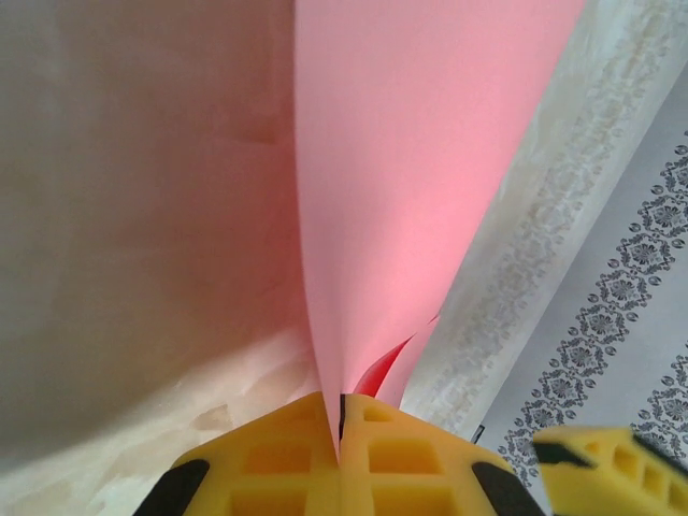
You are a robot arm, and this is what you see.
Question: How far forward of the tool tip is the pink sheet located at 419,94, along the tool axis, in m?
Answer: approximately 0.038 meters

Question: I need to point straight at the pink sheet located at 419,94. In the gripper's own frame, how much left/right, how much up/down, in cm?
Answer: right: 1.9 centimeters, up: 6.4 centimeters

